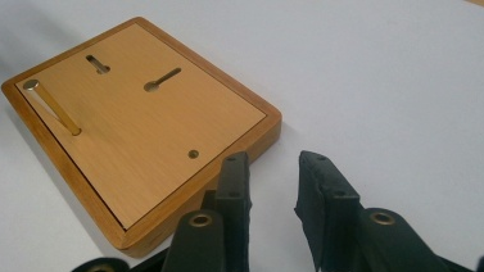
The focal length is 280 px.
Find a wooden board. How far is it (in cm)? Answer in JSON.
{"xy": [138, 163], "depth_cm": 16.1}
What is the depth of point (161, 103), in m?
0.186
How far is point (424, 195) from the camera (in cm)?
16.7
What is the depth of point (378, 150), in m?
0.186
